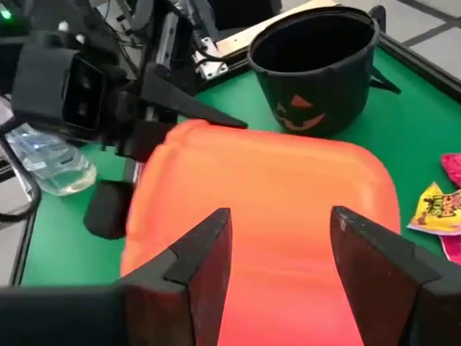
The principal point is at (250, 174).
**Relative to the gripper's fingertips, what are the x, y and z of the candy packet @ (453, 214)? Camera axes x forward, y left, z up; units inches.**
(8.7, -8.2, -1.1)

